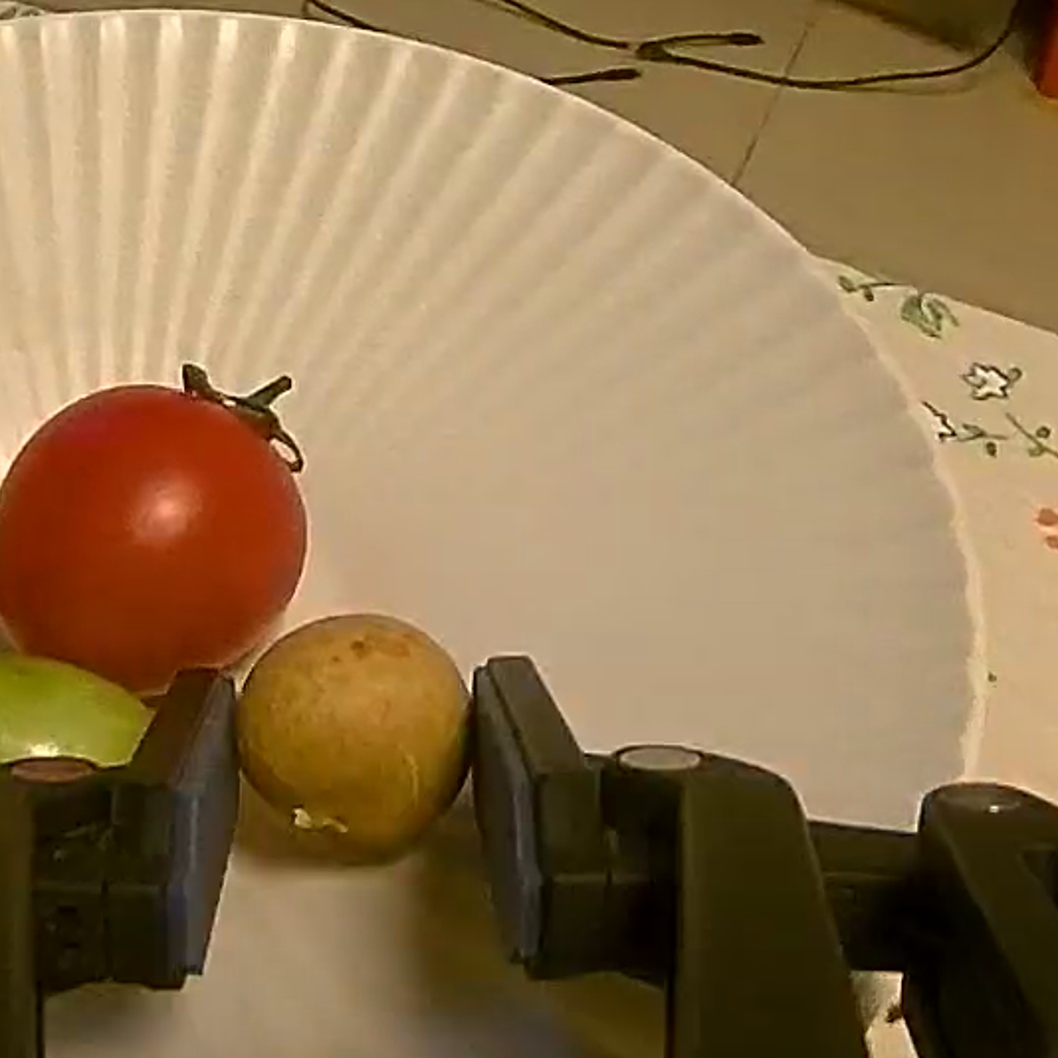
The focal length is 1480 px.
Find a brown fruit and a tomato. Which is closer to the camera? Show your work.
Brown fruit: at (355, 736), depth: about 13.4 cm
Tomato: at (147, 537), depth: about 17.4 cm
Compare the depths: 13.4 < 17.4
Closer: brown fruit
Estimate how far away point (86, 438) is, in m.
0.180
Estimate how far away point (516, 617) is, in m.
0.189
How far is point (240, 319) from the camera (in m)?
0.228
